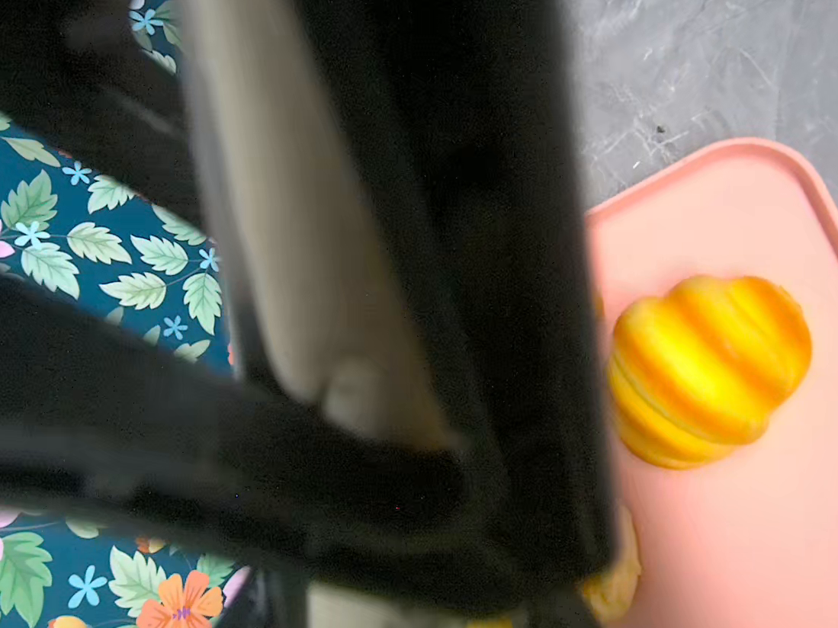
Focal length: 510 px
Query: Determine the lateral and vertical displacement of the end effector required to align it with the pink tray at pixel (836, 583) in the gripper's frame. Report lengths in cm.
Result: right 17 / down 11
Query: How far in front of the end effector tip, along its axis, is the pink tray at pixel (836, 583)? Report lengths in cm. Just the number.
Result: 6
